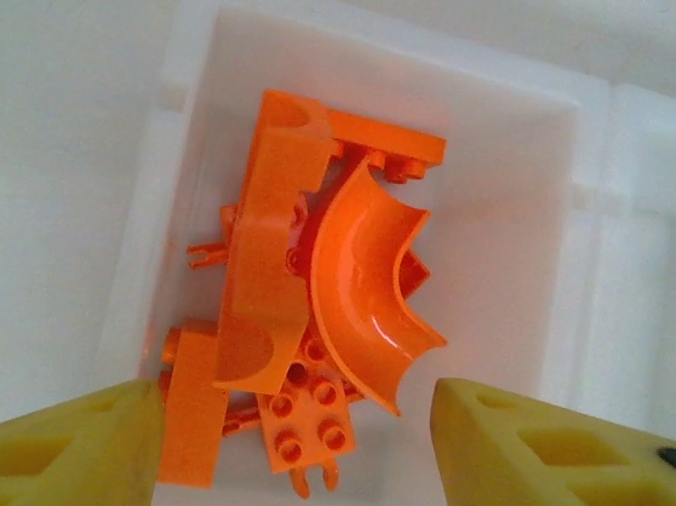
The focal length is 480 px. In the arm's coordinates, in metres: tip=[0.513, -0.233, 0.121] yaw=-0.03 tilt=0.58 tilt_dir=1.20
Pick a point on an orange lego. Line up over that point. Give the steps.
Orange lego: at (195, 406)
Spot straight below the gripper: (263, 362)
Offset right in the image ≈ -0.020 m
Offset up in the image ≈ -0.016 m
Image right, in the arm's axes = (cos(yaw), sin(yaw)) = (cos(-0.03), sin(-0.03)) = (1.000, -0.030)
Image up, in the arm's axes = (-sin(yaw), cos(yaw)) = (0.030, 1.000)
Move = offset right × image right + offset up × image up = -0.020 × (1.000, -0.030) + (-0.016) × (0.030, 1.000) = (-0.020, -0.015) m
Target = tip + move = (0.513, -0.233) + (-0.020, -0.015) = (0.493, -0.248) m
Length of the move = √((-0.020)² + (-0.015)²) = 0.025 m
Lined up before the move (within 0.02 m)? 0.025 ≥ 0.02, so no
